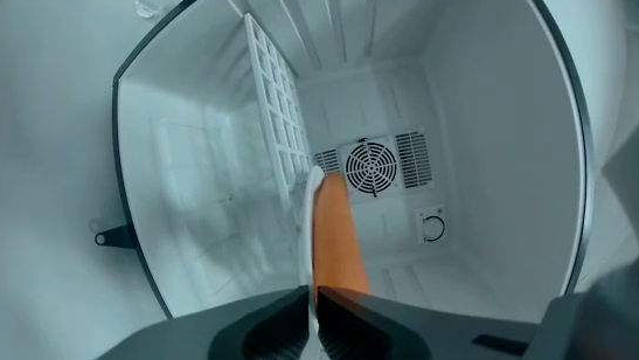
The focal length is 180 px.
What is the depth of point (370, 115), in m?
0.255
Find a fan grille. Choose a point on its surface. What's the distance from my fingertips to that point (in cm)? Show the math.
Where the fingertips would meet: pixel (322, 281), depth ≈ 11.0 cm
Fan grille: pixel (370, 164), depth ≈ 26.2 cm
Forward = object depth − fingertip depth = 26.2 − 11.0 = 15.2 cm
Right of the fingertips ≈ 8.5 cm
Down from the fingertips ≈ -10.9 cm
Total distance = √(forward² + right² + down²) = √(15.2² + 8.5² + (-10.9)²) = 20.5 cm
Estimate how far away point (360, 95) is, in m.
0.252
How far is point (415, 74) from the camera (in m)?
0.224
